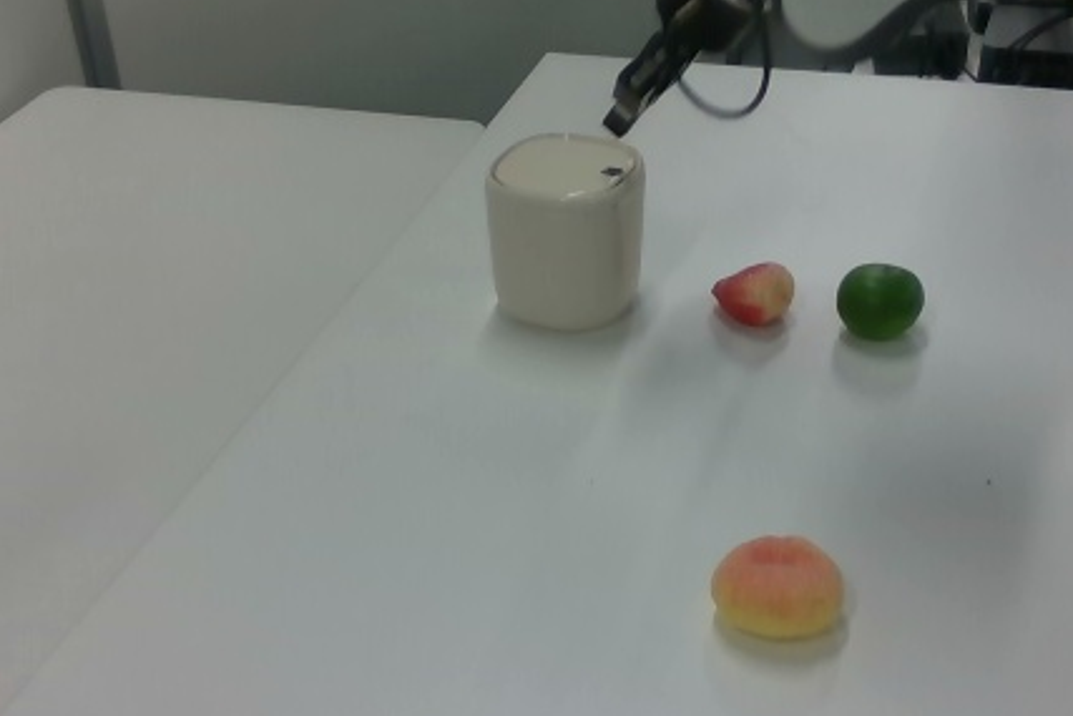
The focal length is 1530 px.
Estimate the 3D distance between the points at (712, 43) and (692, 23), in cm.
2.4
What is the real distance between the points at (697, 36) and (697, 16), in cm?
1.7
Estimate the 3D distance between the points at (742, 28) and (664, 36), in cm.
6.0
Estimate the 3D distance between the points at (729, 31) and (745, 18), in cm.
1.5
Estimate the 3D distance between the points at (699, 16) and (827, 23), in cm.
17.7
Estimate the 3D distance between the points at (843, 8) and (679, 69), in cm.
23.6
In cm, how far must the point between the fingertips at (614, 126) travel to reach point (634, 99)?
8.5
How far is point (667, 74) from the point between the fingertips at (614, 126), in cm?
9.0
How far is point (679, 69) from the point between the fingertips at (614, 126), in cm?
10.1
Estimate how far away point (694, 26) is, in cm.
118.1
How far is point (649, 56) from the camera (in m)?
1.211
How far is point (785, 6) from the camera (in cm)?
103.5
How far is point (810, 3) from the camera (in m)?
1.015
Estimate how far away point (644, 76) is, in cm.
120.9
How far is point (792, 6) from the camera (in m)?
1.027
